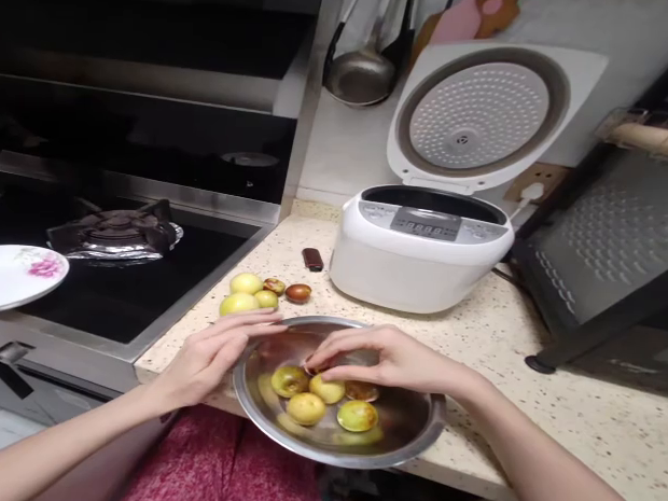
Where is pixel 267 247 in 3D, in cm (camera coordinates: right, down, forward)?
(-13.0, -0.7, 64.0)

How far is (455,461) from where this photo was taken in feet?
1.036

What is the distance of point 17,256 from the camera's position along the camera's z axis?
1.419 ft

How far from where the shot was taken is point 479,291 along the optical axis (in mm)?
650

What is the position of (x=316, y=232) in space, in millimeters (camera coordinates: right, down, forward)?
(-43, -48, 752)

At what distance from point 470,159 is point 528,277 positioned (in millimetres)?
287

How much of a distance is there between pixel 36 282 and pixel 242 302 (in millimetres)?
301

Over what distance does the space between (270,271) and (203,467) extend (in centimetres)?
39.2

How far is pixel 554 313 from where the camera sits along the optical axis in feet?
1.762

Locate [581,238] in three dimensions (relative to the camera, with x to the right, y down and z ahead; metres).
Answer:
(0.351, -0.016, 0.589)

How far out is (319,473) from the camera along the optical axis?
27.41 inches

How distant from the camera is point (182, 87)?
0.707 metres

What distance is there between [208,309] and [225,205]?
1.691 feet

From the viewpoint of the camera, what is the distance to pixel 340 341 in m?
0.316

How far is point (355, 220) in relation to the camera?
46.2cm

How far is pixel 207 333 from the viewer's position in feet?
1.009
